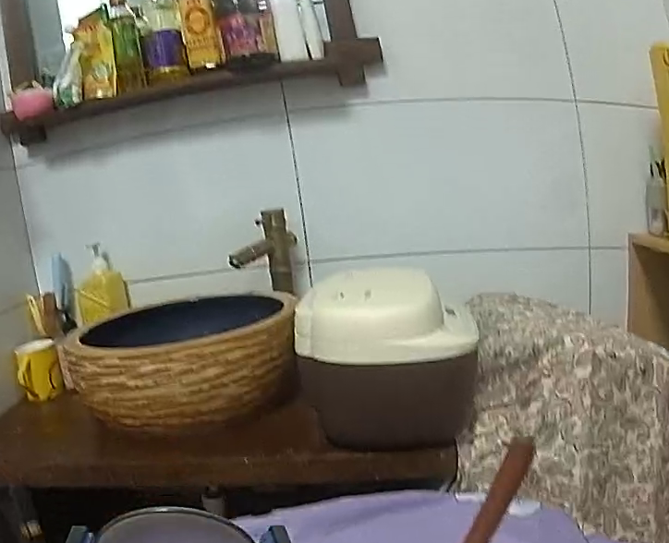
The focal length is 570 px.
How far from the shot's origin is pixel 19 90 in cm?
97.2

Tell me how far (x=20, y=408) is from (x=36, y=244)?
14.95 inches

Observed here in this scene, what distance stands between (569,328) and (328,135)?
575mm

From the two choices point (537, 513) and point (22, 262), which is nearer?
point (537, 513)

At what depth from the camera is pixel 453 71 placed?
1.066 m

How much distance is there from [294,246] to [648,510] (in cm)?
78.3

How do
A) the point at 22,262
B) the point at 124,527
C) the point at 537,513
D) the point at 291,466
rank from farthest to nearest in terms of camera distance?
the point at 22,262, the point at 291,466, the point at 537,513, the point at 124,527

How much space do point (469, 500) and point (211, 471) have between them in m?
0.344

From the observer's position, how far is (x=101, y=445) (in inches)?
29.23

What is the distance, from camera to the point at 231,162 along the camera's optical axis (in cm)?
109.4

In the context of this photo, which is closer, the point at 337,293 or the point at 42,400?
the point at 337,293

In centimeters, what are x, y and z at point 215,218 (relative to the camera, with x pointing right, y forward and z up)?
(-23.0, 110.8, 10.7)

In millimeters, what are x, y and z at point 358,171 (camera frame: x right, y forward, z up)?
(53, 1097, 194)

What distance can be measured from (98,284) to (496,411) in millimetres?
774

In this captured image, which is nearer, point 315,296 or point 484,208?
point 315,296

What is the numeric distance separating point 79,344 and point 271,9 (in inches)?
26.75

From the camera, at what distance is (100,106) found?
0.988 meters

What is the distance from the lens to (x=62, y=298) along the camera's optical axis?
108.4 cm

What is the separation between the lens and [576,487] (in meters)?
0.631

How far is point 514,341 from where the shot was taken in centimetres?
79.8

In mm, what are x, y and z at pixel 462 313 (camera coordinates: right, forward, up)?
(175, 760, -50)

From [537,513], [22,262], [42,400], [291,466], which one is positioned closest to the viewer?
[537,513]

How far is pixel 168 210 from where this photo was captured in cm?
110.4
